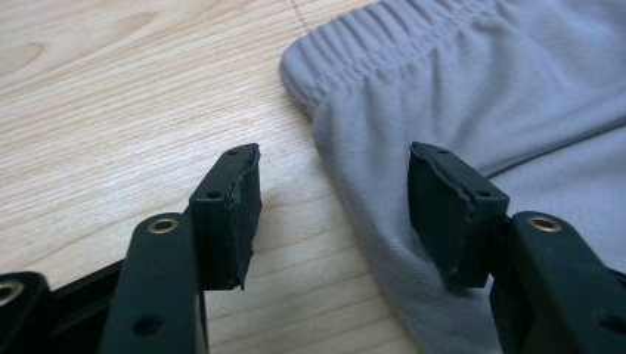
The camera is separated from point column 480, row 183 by 78 mm.
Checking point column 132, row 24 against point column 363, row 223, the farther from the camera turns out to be point column 132, row 24.
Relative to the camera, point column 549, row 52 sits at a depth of 122 mm.
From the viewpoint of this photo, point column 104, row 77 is 139 mm away.
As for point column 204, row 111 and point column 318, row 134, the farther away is point column 204, row 111.
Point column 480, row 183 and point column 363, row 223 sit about 33 mm from each other.
